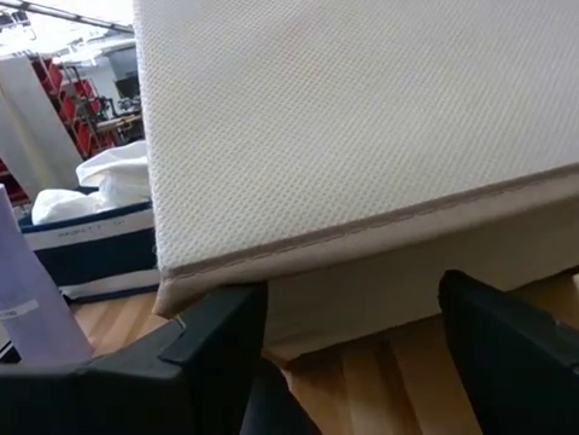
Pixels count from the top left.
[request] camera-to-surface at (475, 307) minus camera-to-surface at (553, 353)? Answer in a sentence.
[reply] Behind the surface at (553, 353), at a greater camera distance, sits the surface at (475, 307), by 2.2 centimetres.
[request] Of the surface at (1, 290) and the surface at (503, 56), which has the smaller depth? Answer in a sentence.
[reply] Of the surface at (1, 290) and the surface at (503, 56), the shallower in depth is the surface at (503, 56).
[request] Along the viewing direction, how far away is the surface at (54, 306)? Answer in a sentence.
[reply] Seen from the camera, the surface at (54, 306) lies at a depth of 41.3 centimetres.
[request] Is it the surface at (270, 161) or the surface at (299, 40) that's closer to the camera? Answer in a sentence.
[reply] Between the surface at (270, 161) and the surface at (299, 40), the one more in the foreground is the surface at (270, 161).
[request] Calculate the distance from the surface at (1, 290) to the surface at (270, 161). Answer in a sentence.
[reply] Measured point to point, the surface at (1, 290) and the surface at (270, 161) are 39.3 centimetres apart.
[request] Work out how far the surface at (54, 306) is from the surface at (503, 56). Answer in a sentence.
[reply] In the real scene, the surface at (54, 306) and the surface at (503, 56) are separated by 44.7 centimetres, point to point.
